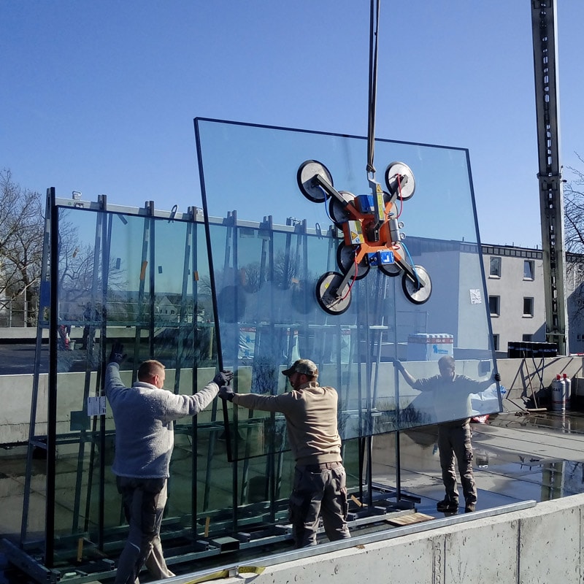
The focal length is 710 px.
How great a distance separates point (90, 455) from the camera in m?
6.04

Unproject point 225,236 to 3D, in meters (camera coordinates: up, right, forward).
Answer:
(0.44, -0.52, 5.59)

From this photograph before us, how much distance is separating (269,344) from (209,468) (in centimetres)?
194

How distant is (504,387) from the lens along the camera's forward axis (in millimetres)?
17203

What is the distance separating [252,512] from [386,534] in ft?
9.14

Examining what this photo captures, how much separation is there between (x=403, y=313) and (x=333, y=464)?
1.73 metres

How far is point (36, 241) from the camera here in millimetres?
47938

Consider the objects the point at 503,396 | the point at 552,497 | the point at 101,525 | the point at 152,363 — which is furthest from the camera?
the point at 503,396

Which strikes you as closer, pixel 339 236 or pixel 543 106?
pixel 339 236

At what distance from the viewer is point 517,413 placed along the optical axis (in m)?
17.1

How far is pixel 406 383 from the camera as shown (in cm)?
653

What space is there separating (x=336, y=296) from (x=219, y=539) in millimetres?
2511

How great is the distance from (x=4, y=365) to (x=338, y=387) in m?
20.8

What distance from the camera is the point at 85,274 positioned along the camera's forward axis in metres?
6.06

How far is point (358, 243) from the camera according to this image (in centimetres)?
616

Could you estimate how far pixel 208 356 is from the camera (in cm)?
688

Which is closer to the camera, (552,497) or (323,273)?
(323,273)

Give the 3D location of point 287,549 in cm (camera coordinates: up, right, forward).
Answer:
(-241, -4, 667)

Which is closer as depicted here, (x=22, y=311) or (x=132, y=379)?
(x=132, y=379)

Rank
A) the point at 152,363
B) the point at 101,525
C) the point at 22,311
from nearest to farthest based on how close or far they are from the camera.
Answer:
the point at 152,363
the point at 101,525
the point at 22,311

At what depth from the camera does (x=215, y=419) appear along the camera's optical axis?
7012 mm

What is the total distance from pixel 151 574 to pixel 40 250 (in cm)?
4450

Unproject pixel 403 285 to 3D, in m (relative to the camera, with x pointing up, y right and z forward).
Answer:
(0.06, 1.02, 6.52)
